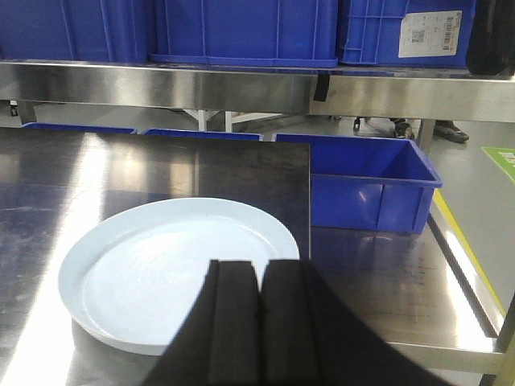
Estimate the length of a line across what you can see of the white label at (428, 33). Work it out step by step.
Real span ≈ 9.6 cm
Edges: (400, 35), (459, 32)
Apparent span = √((459 - 400)² + (35 - 32)²) = 59 px
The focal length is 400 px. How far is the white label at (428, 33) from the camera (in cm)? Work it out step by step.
Distance from the camera = focal length × real span / apparent span = 400 × 9.6 / 59 = 65.1 cm
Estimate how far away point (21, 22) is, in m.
0.657
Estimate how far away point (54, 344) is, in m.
0.263
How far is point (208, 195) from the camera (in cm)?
45.3
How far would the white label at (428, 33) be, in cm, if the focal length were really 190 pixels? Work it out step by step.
Distance from the camera = focal length × real span / apparent span = 190 × 9.6 / 59 = 30.9 cm
